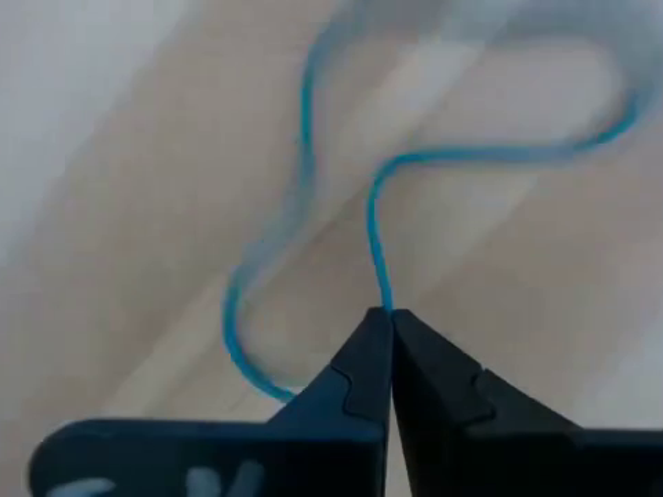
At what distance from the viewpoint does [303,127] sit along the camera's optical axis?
4.34 inches

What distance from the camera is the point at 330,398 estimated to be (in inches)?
2.50

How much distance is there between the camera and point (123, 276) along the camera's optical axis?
0.384 feet

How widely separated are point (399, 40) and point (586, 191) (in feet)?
0.192

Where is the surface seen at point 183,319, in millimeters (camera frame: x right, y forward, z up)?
(-39, 118, -19)

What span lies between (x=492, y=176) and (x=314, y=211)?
0.045m

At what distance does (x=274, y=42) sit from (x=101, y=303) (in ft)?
0.263

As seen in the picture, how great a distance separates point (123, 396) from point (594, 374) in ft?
0.414

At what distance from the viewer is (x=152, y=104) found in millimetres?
111

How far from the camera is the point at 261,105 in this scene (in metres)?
0.110

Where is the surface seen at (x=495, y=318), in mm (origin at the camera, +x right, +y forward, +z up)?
(42, 114, -18)

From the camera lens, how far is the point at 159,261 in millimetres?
116

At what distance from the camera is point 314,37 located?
107mm

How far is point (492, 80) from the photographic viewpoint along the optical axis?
0.107 meters

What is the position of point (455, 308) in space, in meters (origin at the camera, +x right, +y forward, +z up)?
(0.032, 0.114, -0.015)

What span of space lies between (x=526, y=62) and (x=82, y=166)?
0.113 meters

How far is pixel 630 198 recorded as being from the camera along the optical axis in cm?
10.9

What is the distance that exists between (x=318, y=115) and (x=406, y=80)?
0.023 metres
